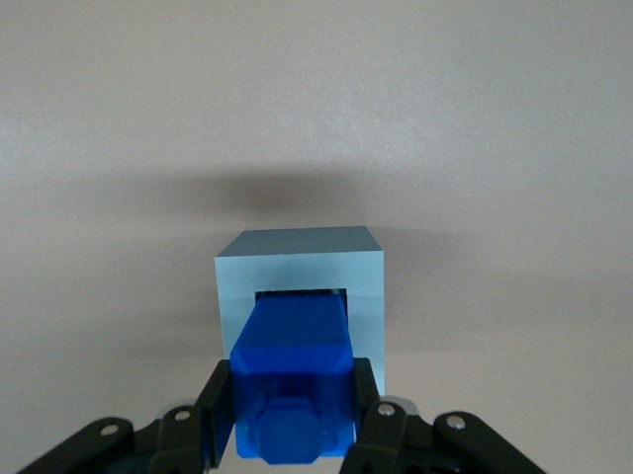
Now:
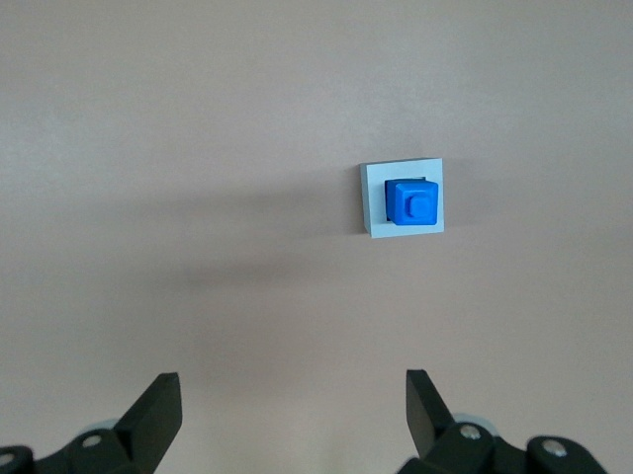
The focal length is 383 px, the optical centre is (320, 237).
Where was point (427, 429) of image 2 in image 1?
on the gripper
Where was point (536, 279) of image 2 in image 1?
[558, 446]
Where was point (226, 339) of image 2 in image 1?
out of view
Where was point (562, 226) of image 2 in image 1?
[610, 358]
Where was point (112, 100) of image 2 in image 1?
out of view
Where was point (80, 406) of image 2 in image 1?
out of view
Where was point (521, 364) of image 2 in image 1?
out of view
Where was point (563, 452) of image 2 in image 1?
on the gripper
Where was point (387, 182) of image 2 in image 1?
[258, 296]
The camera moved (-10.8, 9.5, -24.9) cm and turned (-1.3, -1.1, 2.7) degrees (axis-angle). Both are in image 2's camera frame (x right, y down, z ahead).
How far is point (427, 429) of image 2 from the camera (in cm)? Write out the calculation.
Match in image 1: it moves with the camera, so can't triangulate
Depth by eye ≈ 10.6 cm
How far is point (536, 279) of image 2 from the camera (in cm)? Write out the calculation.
Match in image 1: (558, 446)
Lens distortion: small
Corrected for the turn = (558, 446) rotated by (1.3, 1.1, -2.7) degrees = (575, 426)
Parallax in y = 426 − 279 = 147 px
Pixels from centre = 426 − 237 = 189 px
Depth = (focal length × move down − pixels from centre × move ahead) ÷ parallax = (383 × 9.5 − 189 × (-24.9)) ÷ 147 = (3638.5 − (-4706.1)) ÷ 147 = 8344.6 ÷ 147 = 56.8 cm
